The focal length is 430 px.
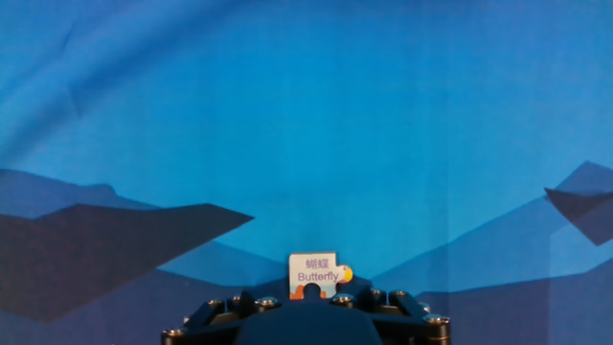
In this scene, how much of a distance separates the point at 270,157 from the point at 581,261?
0.207 meters

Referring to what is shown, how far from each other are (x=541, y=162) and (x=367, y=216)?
0.110 m

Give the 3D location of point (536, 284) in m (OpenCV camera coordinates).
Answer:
(0.144, 0.067, 0.276)

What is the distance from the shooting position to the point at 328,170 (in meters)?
0.259

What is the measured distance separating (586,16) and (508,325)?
0.193 m

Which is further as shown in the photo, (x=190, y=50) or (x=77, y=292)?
(x=77, y=292)

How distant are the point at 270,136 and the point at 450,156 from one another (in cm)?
10.8

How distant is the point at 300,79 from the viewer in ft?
0.815

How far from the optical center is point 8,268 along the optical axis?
0.262 meters

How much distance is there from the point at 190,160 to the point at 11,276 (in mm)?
132

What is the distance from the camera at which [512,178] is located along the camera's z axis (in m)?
0.263

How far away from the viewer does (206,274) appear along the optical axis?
0.879ft

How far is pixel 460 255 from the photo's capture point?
27.1cm

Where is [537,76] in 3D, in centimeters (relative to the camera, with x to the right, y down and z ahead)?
(13.2, -5.9, 25.3)

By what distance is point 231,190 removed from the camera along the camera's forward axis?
259mm

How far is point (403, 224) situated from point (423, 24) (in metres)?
0.118

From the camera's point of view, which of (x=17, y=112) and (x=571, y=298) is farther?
(x=571, y=298)

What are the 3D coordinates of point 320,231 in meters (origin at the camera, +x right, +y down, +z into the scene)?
(0.006, 0.032, 0.265)

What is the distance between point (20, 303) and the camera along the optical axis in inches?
10.50

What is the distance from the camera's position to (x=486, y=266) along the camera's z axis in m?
0.273

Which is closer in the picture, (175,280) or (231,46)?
(231,46)
